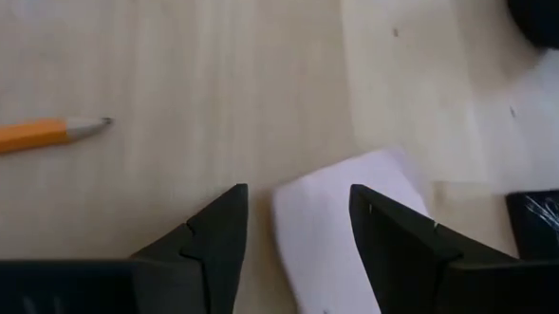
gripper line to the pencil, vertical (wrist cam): 1.2 inches up
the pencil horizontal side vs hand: Left
